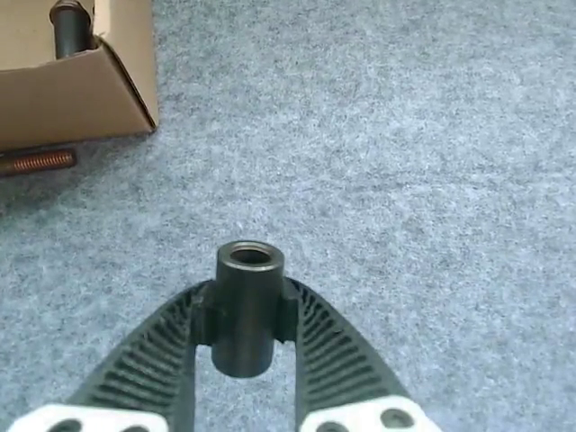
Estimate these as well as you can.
How far are the surface at (318, 253) and the upright dark sleeve at (248, 306) from each other? [cm]
8.4 cm

Would you say the surface at (491, 319) lies more than 11 cm from where the camera is? True or false?
True

The surface at (344, 386) from the surface at (407, 324), distance? [cm]
10.5 cm

Identify the one closer to the camera: the surface at (454, 313) or the upright dark sleeve at (248, 306).
The upright dark sleeve at (248, 306)

how far between the surface at (491, 319) and the surface at (85, 32)
[cm]
24.5 cm

depth from camera for the surface at (85, 32)
[cm]
21.9 cm

